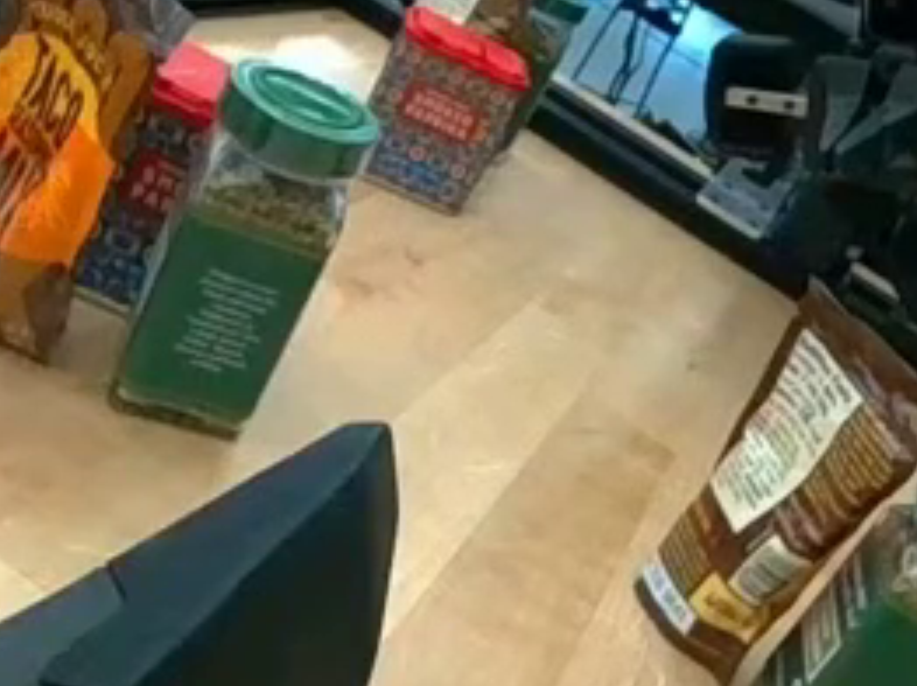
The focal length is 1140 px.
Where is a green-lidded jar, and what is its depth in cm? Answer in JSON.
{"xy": [236, 271], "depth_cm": 31.6}
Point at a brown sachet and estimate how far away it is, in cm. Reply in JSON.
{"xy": [841, 425], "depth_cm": 34.3}
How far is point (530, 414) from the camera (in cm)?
45.3
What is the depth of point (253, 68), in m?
0.315
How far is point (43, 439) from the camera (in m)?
0.307
